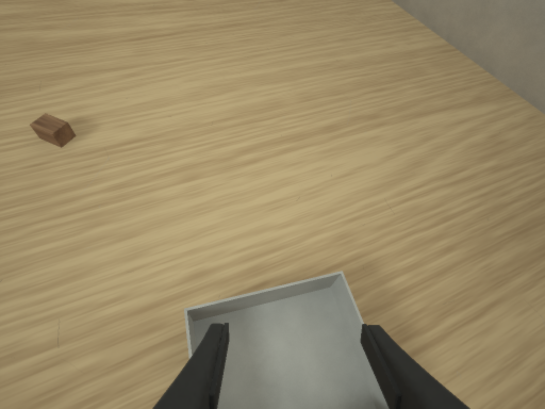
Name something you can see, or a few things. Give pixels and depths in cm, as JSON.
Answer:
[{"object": "tray", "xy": [291, 347], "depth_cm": 26.5}, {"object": "block", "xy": [53, 130], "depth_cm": 35.4}]

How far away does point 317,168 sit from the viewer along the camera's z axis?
1.283 ft

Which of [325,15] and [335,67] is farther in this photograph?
[325,15]

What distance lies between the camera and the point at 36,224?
31.1 centimetres

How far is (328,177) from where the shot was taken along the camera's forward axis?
1.262 ft

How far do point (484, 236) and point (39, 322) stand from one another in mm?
474

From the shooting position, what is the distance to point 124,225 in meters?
0.320

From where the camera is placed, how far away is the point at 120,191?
1.126 ft

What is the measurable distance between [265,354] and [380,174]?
266mm

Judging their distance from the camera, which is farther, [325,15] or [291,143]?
[325,15]

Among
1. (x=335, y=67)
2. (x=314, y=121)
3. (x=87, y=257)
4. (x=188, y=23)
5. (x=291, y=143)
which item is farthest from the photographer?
(x=188, y=23)

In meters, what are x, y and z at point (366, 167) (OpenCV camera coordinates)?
(0.128, -0.050, 0.400)

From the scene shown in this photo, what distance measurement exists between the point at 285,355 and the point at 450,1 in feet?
2.369

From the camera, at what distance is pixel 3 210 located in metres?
0.316

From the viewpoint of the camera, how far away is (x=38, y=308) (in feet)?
0.874

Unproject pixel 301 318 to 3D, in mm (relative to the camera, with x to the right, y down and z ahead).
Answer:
(28, 108, 280)

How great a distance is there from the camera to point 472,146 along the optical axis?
44.5 centimetres

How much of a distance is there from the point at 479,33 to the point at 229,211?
0.598 m
